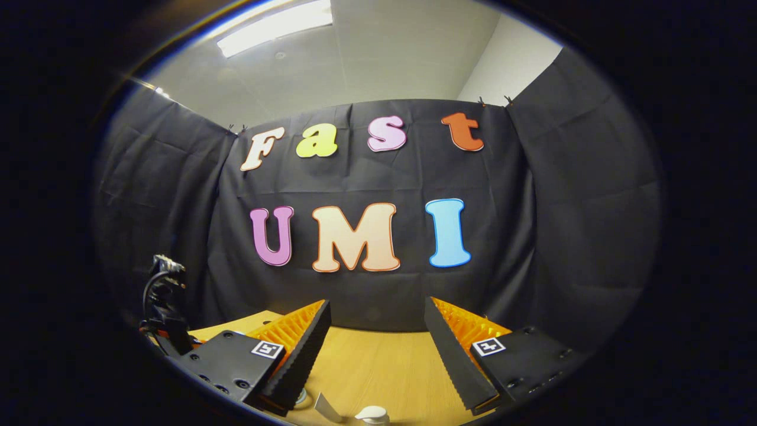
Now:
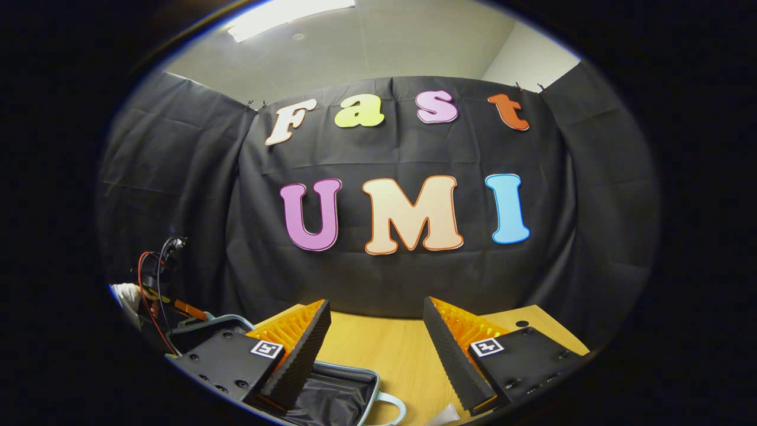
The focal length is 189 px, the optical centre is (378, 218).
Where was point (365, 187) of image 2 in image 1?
[315, 214]
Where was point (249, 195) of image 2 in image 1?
[226, 214]
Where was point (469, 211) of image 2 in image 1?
[407, 236]
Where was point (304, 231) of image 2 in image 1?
[267, 249]
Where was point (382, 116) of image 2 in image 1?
[335, 146]
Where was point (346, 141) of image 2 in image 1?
[304, 170]
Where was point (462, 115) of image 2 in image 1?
[410, 140]
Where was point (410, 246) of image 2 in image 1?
[350, 266]
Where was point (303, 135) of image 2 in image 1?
[270, 163]
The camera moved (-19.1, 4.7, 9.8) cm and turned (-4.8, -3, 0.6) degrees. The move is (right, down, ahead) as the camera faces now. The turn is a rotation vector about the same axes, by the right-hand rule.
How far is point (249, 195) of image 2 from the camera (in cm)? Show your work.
Match in image 1: (226, 214)
Lens distortion: too large to triangulate
Depth by eye ≈ 77.9 cm
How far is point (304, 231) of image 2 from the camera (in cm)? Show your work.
Match in image 1: (267, 249)
Lens distortion: too large to triangulate
Depth by eye ≈ 72.8 cm
